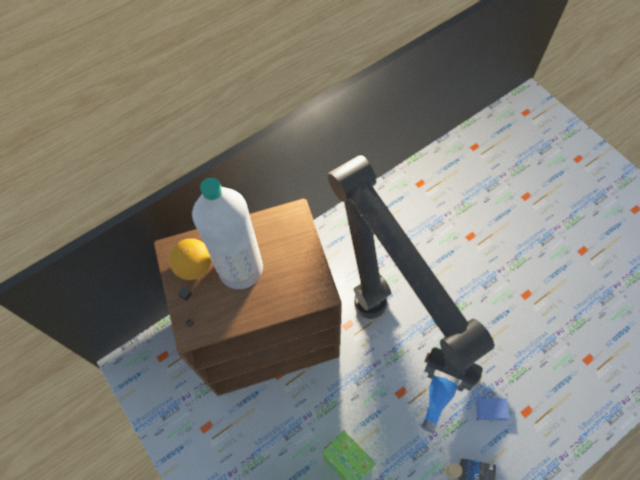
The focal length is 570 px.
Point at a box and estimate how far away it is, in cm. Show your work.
Pixel: (492, 409)
Edge pixels: (476, 409), (508, 409)
Size in the image = 508 - 476 = 32 px
True size ≈ 7.7 cm
Depth = focal length * true size / size in the image = 570 * 7.7 / 32 = 137.2 cm
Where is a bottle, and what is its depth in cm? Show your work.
Pixel: (227, 234)
Edge pixels: (203, 240), (251, 224)
Size in the image = sqrt((251 - 203)^2 + (240 - 224)^2) = 51 px
True size ≈ 8.1 cm
Depth = focal length * true size / size in the image = 570 * 8.1 / 51 = 90.5 cm
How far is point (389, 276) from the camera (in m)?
1.56
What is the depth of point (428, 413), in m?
1.27
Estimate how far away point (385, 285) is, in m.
1.42
